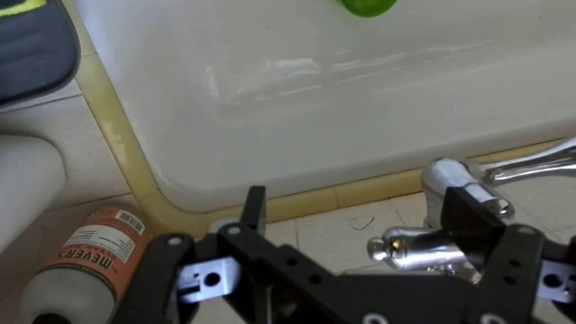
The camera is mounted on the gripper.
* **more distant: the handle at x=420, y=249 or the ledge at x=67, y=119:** The ledge
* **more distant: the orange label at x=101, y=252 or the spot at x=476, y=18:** The spot at x=476, y=18
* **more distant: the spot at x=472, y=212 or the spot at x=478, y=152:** The spot at x=478, y=152
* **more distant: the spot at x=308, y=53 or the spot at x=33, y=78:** The spot at x=308, y=53
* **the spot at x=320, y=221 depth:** 36.1cm
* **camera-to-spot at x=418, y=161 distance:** 37.9cm
